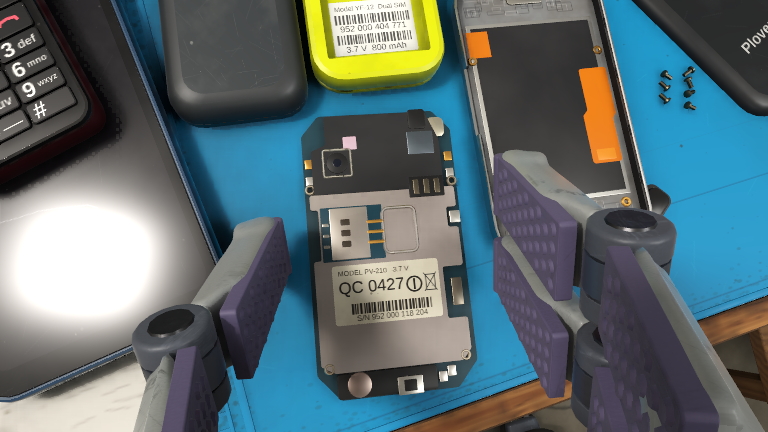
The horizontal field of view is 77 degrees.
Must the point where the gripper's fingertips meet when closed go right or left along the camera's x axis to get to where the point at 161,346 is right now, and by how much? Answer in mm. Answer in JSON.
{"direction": "left", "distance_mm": 43}

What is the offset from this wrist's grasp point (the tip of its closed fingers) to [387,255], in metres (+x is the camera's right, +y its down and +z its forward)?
(-0.001, 0.001, 0.031)

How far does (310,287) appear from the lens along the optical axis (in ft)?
0.52

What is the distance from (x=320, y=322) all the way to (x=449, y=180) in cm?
6.5

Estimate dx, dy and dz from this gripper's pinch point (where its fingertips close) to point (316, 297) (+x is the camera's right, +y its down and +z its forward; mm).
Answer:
(-24, 14, 26)

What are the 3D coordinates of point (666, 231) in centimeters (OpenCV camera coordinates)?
(4.8, 0.3, 8.4)

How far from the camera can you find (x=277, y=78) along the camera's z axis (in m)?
0.16

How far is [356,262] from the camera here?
159mm

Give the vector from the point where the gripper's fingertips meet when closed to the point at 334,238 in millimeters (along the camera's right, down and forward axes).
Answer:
(-18, -5, 29)

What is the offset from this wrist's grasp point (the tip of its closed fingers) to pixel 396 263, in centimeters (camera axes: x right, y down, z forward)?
(0.2, 0.4, 3.0)

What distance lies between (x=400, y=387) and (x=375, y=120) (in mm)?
88

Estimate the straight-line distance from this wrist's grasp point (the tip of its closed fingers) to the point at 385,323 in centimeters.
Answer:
3.5

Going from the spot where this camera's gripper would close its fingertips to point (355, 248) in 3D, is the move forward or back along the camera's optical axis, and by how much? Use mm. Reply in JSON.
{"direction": "forward", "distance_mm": 29}

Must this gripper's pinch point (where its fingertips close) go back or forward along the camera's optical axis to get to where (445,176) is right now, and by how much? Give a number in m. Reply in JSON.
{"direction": "forward", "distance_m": 0.039}

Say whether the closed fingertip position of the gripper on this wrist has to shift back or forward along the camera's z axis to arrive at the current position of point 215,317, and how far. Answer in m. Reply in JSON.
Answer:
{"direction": "back", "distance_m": 0.026}

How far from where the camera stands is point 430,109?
0.17m

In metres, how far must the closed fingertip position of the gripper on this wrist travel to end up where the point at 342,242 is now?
0.03

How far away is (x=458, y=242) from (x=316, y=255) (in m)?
0.05

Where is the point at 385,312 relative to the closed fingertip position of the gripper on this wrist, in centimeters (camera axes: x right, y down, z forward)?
(-0.2, 1.9, 2.7)

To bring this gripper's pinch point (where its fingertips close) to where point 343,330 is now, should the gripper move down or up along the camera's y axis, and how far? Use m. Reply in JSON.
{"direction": "down", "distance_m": 0.024}
